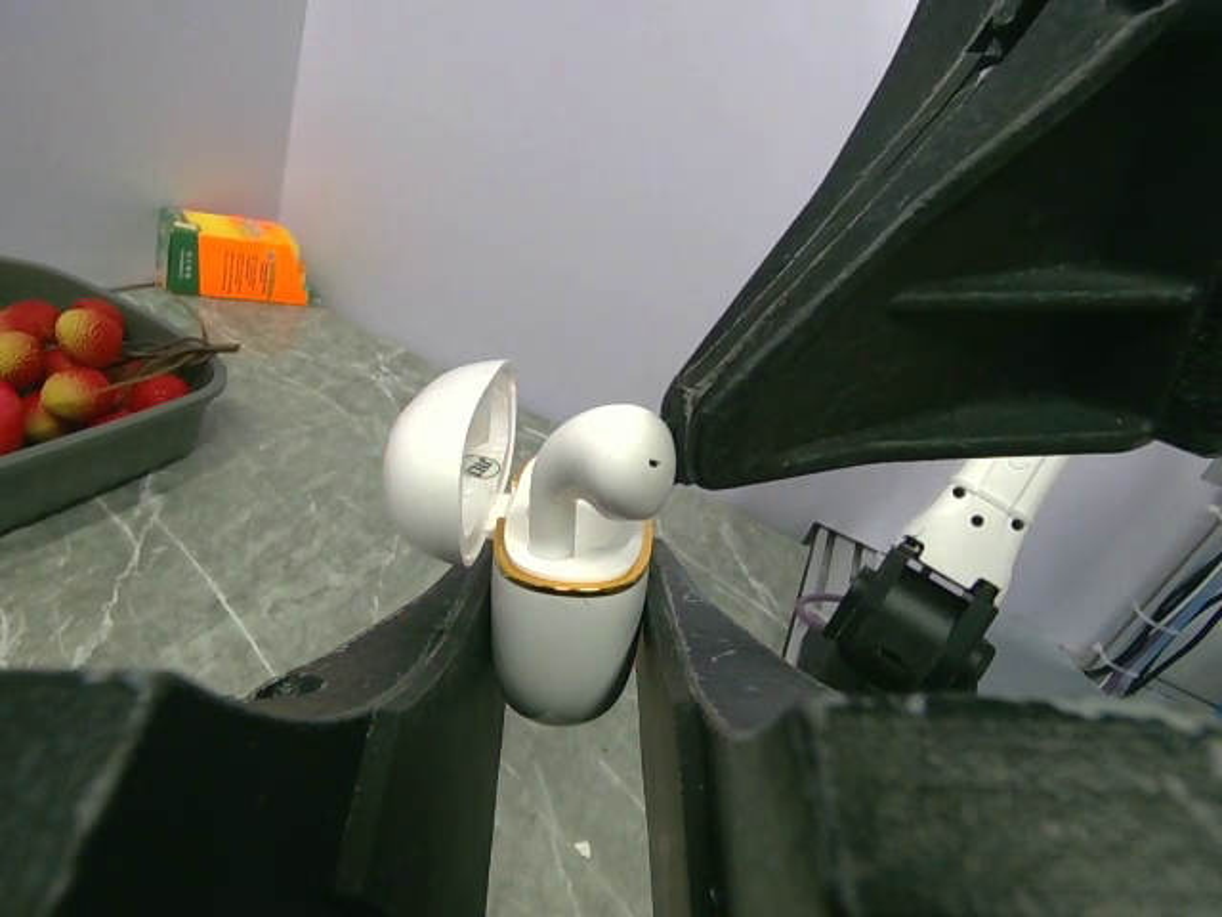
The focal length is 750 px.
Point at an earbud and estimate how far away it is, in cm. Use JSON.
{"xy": [608, 457], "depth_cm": 9.4}
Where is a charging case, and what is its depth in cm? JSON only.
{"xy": [566, 616], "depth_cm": 10.0}
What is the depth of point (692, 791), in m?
0.062
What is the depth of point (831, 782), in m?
0.035
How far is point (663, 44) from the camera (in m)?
0.671
